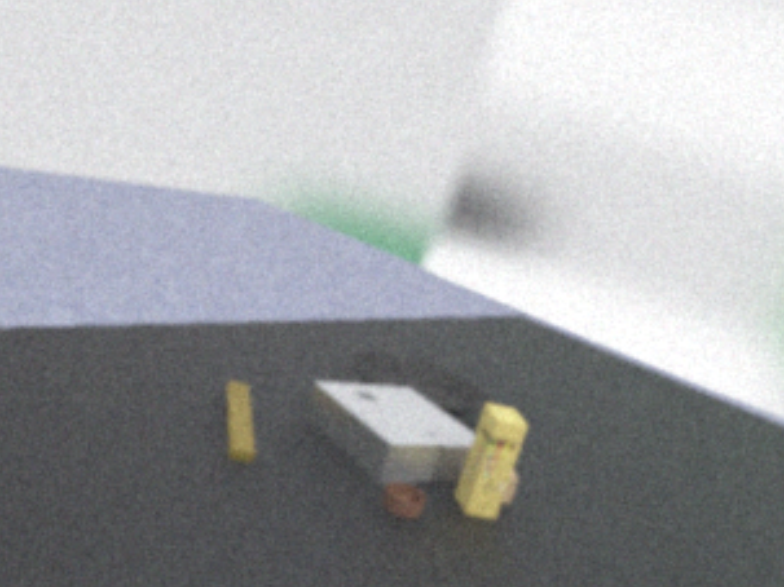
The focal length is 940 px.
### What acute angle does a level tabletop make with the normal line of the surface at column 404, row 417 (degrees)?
about 90 deg

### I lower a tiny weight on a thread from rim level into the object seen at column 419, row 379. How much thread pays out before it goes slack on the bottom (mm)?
about 17 mm

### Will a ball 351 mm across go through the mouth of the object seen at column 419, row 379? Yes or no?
no

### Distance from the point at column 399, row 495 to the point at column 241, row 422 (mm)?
about 166 mm

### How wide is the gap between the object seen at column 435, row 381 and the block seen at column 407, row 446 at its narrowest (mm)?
about 15 mm

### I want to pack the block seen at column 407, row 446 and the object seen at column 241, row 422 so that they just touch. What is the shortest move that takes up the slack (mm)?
about 62 mm

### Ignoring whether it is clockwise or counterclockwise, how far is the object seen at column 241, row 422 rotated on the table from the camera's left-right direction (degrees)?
about 79 deg

